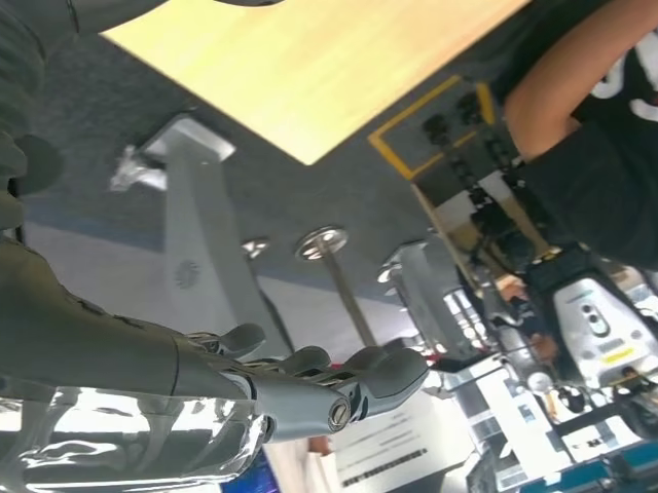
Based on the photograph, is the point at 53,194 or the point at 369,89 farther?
the point at 53,194

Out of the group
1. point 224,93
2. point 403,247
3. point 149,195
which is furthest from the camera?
point 403,247

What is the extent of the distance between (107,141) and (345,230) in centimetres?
155.1

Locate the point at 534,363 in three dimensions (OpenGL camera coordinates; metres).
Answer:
(0.833, -0.475, -1.806)

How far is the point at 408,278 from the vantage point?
3.49 meters

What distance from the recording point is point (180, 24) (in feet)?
1.29

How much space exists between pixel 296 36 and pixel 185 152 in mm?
1085

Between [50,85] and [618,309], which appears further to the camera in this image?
[618,309]

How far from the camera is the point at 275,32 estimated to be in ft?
1.46

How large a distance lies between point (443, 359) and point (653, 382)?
1660 mm

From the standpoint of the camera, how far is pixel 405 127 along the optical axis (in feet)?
6.90

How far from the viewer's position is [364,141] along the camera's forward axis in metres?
2.02

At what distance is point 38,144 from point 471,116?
6.097 ft

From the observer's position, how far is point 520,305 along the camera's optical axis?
6.665 feet

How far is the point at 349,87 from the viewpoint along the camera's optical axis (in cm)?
55.9

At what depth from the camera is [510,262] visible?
6.260 ft

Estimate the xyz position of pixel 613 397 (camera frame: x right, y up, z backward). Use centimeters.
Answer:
(112.2, -60.0, -175.1)

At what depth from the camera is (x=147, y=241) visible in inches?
74.75

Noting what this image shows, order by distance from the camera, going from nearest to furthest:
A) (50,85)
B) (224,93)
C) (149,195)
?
(224,93) < (50,85) < (149,195)

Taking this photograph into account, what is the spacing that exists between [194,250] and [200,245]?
2.4cm

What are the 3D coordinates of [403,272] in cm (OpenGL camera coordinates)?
(58.8, -20.9, -352.8)

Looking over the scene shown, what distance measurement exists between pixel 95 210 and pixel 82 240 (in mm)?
186

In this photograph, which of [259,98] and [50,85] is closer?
[259,98]
